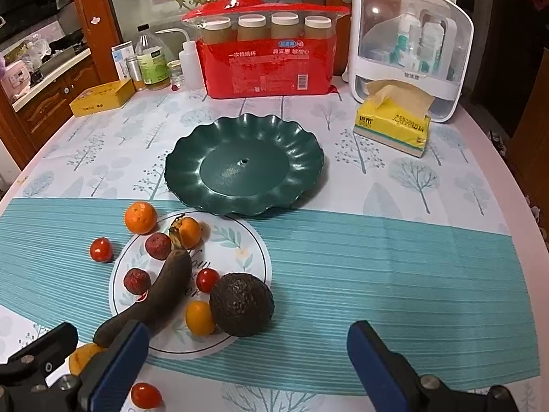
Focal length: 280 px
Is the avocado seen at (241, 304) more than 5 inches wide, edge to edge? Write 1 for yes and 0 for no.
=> 0
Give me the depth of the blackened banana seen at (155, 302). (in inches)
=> I'd estimate 10.8 inches.
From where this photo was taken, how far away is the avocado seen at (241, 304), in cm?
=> The camera is 24.3 centimeters from the avocado seen at (241, 304).
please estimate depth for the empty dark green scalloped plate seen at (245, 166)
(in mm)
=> About 414 millimeters.
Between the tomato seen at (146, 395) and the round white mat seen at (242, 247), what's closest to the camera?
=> the tomato
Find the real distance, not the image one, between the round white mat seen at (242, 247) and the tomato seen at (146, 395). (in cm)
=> Estimated: 20.1 centimeters.
